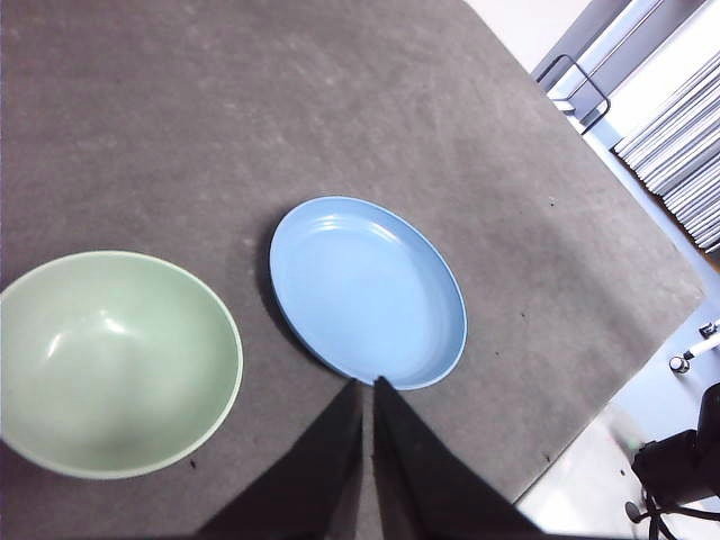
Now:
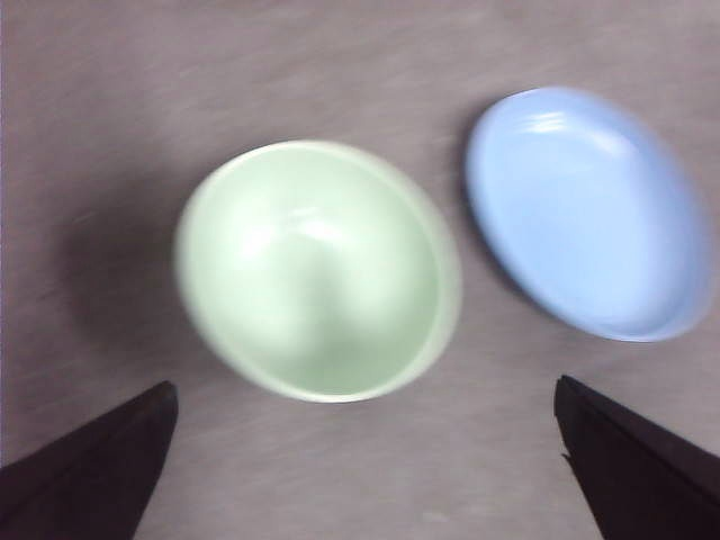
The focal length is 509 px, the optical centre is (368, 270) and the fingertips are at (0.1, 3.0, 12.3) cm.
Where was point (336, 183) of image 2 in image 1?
[138, 285]
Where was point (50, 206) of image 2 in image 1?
out of view
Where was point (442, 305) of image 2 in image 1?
[239, 379]
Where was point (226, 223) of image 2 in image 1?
[20, 330]
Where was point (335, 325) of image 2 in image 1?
[137, 412]
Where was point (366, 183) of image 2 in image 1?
[168, 284]
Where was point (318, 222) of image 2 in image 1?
[121, 322]
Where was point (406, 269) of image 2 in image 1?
[208, 353]
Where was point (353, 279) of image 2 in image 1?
[157, 368]
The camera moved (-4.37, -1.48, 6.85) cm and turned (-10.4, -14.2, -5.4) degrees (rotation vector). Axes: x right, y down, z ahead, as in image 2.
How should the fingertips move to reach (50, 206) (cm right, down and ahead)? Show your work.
In image 1: out of view, so can't triangulate
Depth by eye ≈ 27.4 cm
Right of the camera = (x - centre x) · depth / focal length = (50 - 368) · 27.4 / 509 = -17.1 cm
Down from the camera = (y - centre y) · depth / focal length = (206 - 270) · 27.4 / 509 = -3.4 cm
From the fingertips = (right, down, depth) - fingertips = (-17.1, -3.4, 27.4) - (0.1, 3.0, 12.3) = (-17.2, -6.4, 15.1) cm
Between the fingers? no
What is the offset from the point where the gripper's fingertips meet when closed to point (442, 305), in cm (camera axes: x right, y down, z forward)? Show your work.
In image 1: (239, 379)
Lens distortion: small
Without the rotation = (239, 379) rotated by (10.4, 14.2, 5.4) degrees = (364, 277)
Parallax in x = 364 - 442 = -78 px
Pixels from centre = 364 - 368 = -4 px
Depth = (focal length · move right - pixels from centre · move ahead) / parallax = (509 · (-4.37) - (-4) · 6.85) / (-78) = (-2224.33 - (-27.4)) / (-78) = -2196.93 / (-78) = 28.2 cm
Right of the camera = (x - centre x) · depth / focal length = (442 - 368) · 28.2 / 509 = 4.1 cm
Down from the camera = (y - centre y) · depth / focal length = (305 - 270) · 28.2 / 509 = 1.9 cm
From the fingertips = (right, down, depth) - fingertips = (4.1, 1.9, 28.2) - (0.1, 3.0, 12.3) = (4.0, -1.1, 15.9) cm
Between the fingers? no
